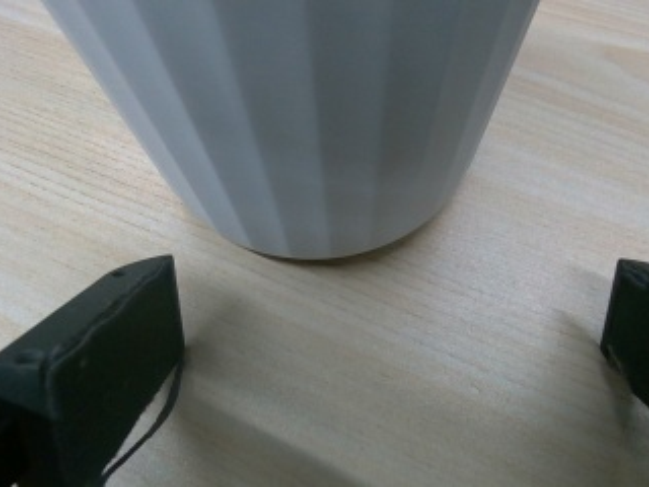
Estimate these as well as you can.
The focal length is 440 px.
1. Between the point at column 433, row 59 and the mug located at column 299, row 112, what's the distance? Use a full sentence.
A straight line from the point at column 433, row 59 to the mug located at column 299, row 112 would be 2 centimeters long.
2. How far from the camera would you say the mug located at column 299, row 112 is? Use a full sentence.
Along the camera's viewing axis, the mug located at column 299, row 112 is 6 centimeters out.
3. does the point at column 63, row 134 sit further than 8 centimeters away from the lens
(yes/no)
Yes
